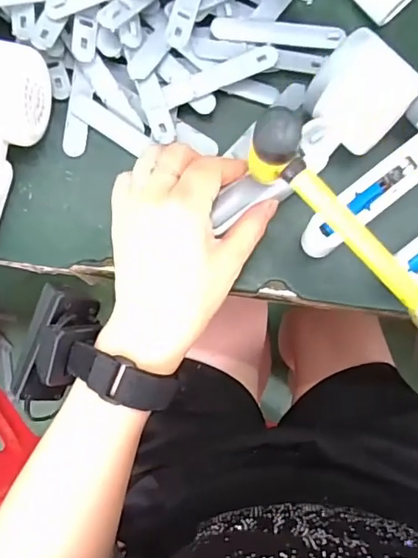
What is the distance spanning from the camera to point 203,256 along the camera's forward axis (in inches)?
10.83

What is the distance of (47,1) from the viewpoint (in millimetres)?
355

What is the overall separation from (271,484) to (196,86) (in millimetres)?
313

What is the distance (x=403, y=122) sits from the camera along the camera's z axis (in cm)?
35.9

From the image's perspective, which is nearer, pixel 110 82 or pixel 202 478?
pixel 110 82

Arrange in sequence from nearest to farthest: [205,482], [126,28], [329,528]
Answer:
1. [329,528]
2. [126,28]
3. [205,482]

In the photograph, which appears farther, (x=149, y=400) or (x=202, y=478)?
(x=202, y=478)

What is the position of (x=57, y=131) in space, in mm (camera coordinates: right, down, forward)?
(-104, -99, 368)

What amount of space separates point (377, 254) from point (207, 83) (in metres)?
0.172

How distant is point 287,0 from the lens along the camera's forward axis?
0.382m

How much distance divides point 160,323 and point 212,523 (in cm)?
15.8

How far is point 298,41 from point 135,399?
270 mm

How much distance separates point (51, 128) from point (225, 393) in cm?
27.1

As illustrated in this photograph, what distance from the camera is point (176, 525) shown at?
0.404 m

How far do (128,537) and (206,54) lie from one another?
38.5 cm

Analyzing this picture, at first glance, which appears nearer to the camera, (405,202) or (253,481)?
(405,202)

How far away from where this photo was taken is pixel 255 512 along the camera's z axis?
1.110ft

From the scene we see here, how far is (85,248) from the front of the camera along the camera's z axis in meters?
0.354

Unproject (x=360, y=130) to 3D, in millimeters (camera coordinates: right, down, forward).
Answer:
(100, -95, 342)

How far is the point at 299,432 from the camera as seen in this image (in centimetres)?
47.3

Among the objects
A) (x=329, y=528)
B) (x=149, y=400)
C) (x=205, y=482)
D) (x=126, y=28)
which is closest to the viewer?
(x=149, y=400)

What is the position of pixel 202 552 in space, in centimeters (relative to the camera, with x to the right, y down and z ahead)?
(-0.3, 13.3, 23.6)

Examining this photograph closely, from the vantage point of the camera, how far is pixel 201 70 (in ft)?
1.199
